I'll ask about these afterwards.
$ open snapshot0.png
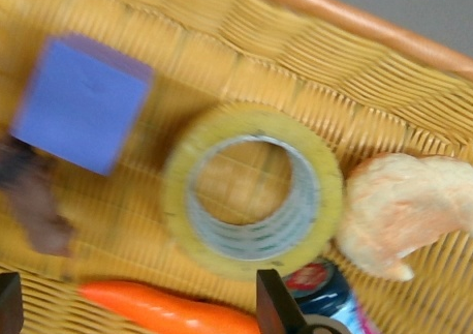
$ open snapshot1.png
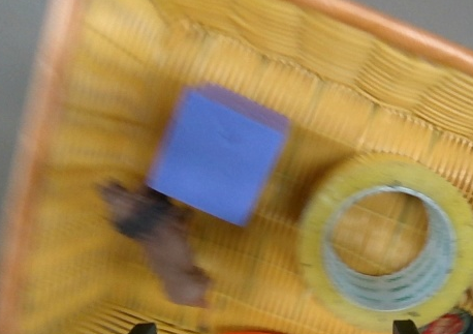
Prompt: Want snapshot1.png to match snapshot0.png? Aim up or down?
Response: down

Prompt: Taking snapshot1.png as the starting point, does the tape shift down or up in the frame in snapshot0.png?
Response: up

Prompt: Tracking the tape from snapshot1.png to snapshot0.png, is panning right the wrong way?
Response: yes

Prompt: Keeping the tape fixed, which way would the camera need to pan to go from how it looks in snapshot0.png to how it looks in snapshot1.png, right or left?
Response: left

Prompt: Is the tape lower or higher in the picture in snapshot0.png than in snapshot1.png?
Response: higher

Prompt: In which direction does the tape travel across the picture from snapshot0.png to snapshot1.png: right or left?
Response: right

